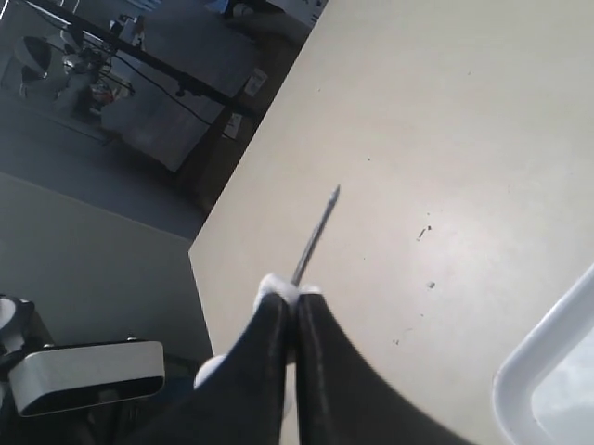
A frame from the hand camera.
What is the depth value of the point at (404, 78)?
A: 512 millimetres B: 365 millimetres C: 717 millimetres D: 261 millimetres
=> A: 512 millimetres
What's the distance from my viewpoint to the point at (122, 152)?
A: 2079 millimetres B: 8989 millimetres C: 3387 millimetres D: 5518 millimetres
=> A: 2079 millimetres
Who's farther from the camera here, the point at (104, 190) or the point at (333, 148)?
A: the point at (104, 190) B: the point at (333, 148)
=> A: the point at (104, 190)
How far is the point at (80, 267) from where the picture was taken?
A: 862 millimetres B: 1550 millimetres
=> B: 1550 millimetres
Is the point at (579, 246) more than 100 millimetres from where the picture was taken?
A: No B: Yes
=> B: Yes
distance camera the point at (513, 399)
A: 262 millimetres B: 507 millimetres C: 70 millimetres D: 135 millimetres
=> A: 262 millimetres
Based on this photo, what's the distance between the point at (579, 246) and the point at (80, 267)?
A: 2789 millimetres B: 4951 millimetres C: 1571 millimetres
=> C: 1571 millimetres
